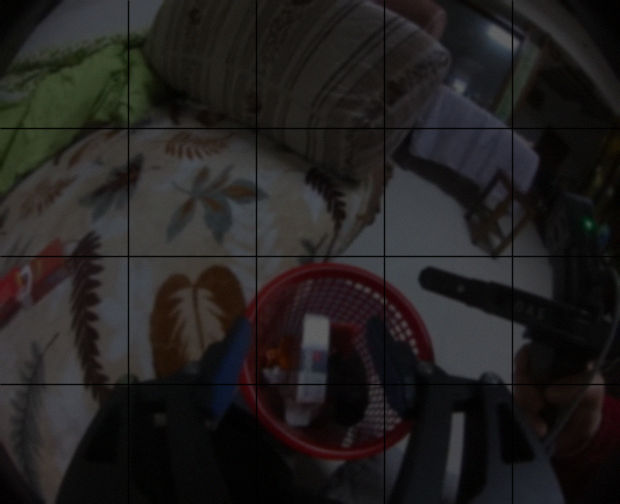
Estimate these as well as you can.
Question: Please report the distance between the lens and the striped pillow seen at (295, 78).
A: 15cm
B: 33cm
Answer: B: 33cm

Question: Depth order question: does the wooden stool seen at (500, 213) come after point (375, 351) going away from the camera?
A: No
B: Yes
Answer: B: Yes

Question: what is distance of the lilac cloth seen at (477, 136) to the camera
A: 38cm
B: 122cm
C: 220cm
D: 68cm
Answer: B: 122cm

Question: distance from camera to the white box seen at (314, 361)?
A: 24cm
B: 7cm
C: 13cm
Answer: A: 24cm

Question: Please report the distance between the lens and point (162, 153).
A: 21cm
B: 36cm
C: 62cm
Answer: B: 36cm

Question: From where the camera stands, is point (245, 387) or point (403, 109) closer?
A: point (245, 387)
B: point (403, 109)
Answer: A: point (245, 387)

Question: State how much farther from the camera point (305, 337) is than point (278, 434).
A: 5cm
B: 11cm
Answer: B: 11cm

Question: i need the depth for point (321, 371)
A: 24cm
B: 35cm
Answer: A: 24cm

